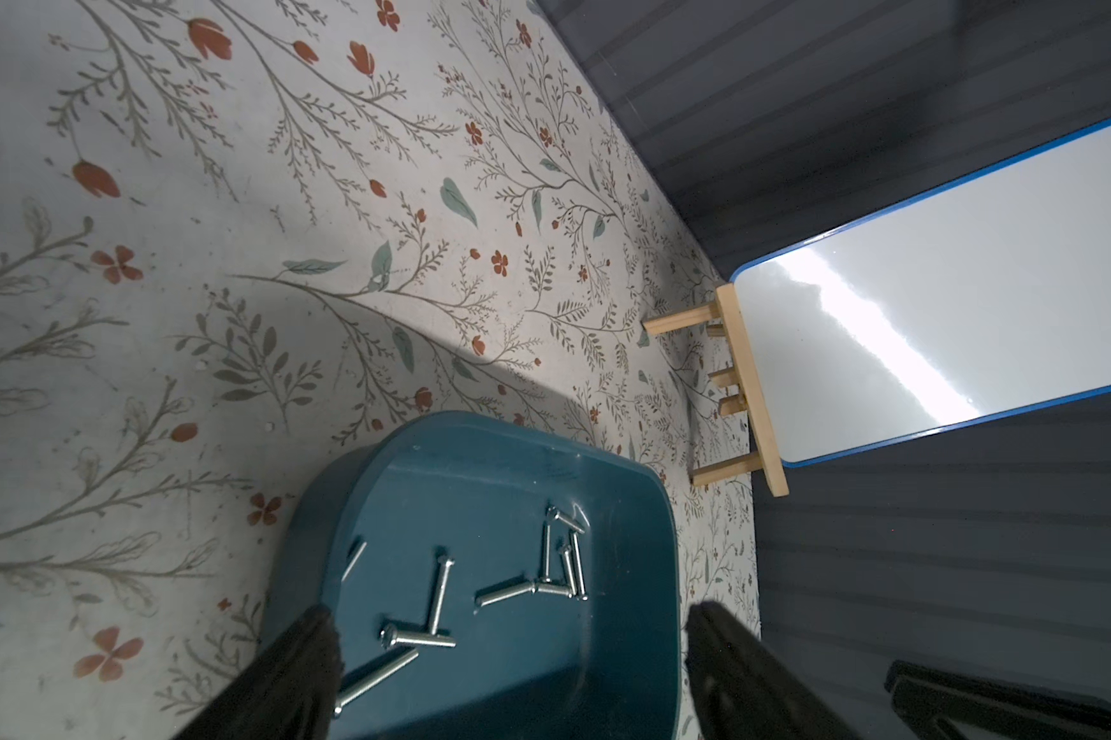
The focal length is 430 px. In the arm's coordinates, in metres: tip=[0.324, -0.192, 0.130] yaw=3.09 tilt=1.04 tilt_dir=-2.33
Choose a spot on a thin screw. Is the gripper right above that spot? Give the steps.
Thin screw: pixel (443, 558)
Spot straight below the gripper: (296, 571)
Gap right in the image ~ 0.068 m
Gap up in the image ~ -0.001 m
Image right, in the arm's axes = (cos(yaw), sin(yaw)) = (cos(3.09), sin(3.09)) = (-0.999, 0.052)
Image up, in the arm's axes = (-sin(yaw), cos(yaw)) = (-0.052, -0.999)
Move = gap right * image right + gap up * image up = 0.068 * (-0.999, 0.052) + (-0.001) * (-0.052, -0.999) = (-0.068, 0.005) m
Goal = tip + move = (0.324, -0.192) + (-0.068, 0.005) = (0.256, -0.187) m
Distance to move = sqrt((-0.068)**2 + 0.005**2) = 0.068 m
Lined up (within 0.02 m)? 0.068 >= 0.02, so no
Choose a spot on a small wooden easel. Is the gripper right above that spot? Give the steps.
Small wooden easel: pixel (740, 375)
Spot straight below the gripper: (296, 571)
Gap right in the image ~ 0.357 m
Gap up in the image ~ 0.131 m
Image right, in the arm's axes = (cos(yaw), sin(yaw)) = (cos(3.09), sin(3.09)) = (-0.999, 0.052)
Image up, in the arm's axes = (-sin(yaw), cos(yaw)) = (-0.052, -0.999)
Move = gap right * image right + gap up * image up = 0.357 * (-0.999, 0.052) + 0.131 * (-0.052, -0.999) = (-0.363, -0.112) m
Goal = tip + move = (0.324, -0.192) + (-0.363, -0.112) = (-0.039, -0.304) m
Distance to move = sqrt((-0.363)**2 + (-0.112)**2) = 0.380 m
Lined up (within 0.02 m)? 0.380 >= 0.02, so no
